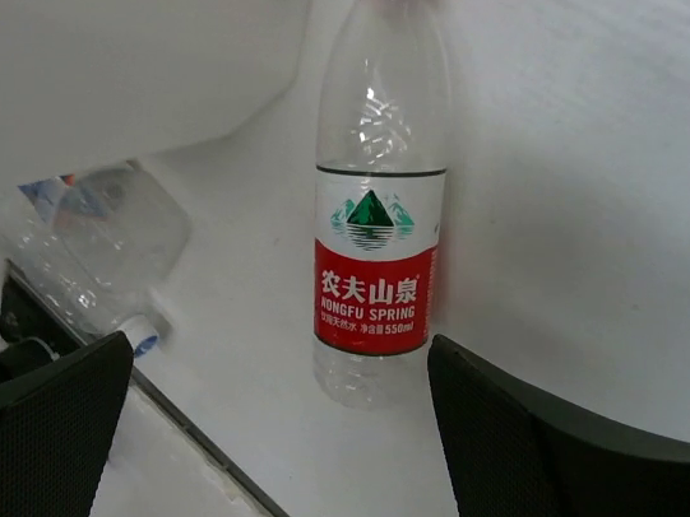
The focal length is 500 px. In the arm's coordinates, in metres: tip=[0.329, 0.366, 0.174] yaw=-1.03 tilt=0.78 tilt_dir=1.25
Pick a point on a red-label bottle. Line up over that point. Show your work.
Red-label bottle: pixel (381, 227)
Where the gripper would land: (414, 259)
Offset right in the image ~ -0.013 m
Offset up in the image ~ 0.016 m
Image right, in the arm's axes = (cos(yaw), sin(yaw)) = (cos(-1.03), sin(-1.03)) = (0.515, -0.857)
Image up, in the arm's axes = (-sin(yaw), cos(yaw)) = (0.857, 0.515)
Move = offset right * image right + offset up * image up = -0.013 * (0.515, -0.857) + 0.016 * (0.857, 0.515) = (0.007, 0.019) m
Goal = tip + move = (0.329, 0.366) + (0.007, 0.019) = (0.336, 0.385) m
Length of the move = sqrt(0.007**2 + 0.019**2) = 0.02025 m
Lined up already (within 0.02 m)? 0.02025 >= 0.02, so no
